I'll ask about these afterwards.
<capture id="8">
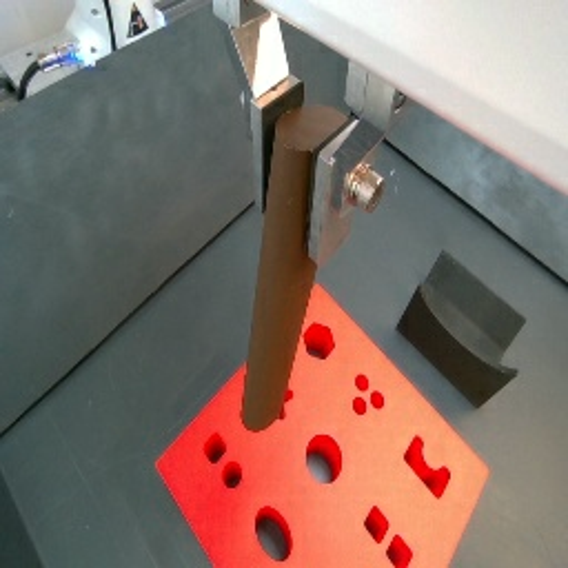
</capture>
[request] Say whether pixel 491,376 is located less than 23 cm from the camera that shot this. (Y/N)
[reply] N
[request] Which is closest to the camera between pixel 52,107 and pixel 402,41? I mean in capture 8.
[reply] Pixel 402,41
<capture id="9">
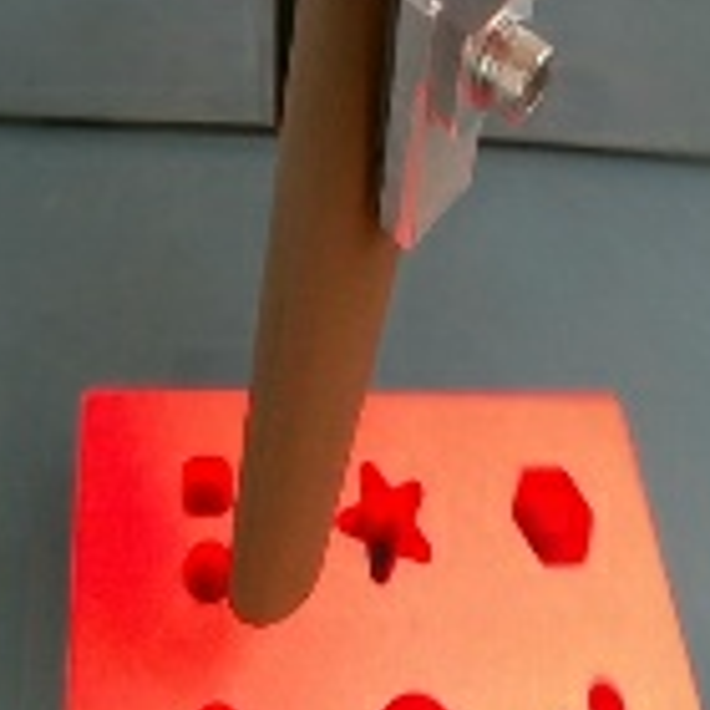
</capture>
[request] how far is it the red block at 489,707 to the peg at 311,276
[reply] 19.0 cm
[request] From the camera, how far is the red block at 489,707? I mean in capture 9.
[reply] 29.0 cm
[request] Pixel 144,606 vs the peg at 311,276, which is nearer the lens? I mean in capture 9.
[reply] The peg at 311,276
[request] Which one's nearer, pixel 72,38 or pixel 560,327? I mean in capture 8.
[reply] Pixel 560,327
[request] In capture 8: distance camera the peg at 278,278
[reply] 15.7 cm
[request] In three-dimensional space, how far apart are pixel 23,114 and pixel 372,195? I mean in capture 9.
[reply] 33.4 cm
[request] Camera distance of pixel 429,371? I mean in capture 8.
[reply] 43.5 cm
